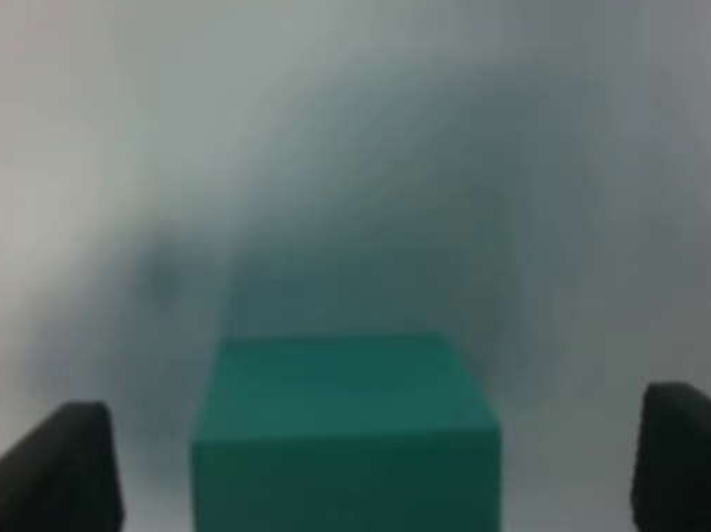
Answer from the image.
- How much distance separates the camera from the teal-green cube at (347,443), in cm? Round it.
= 10
